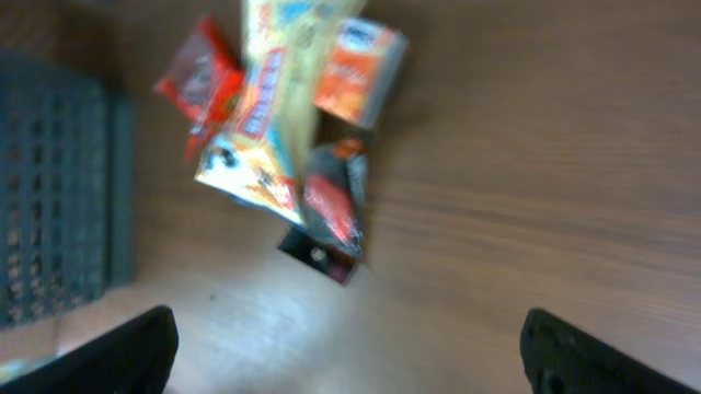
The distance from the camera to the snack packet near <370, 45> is 0.269 meters.
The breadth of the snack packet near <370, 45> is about 0.054 meters.
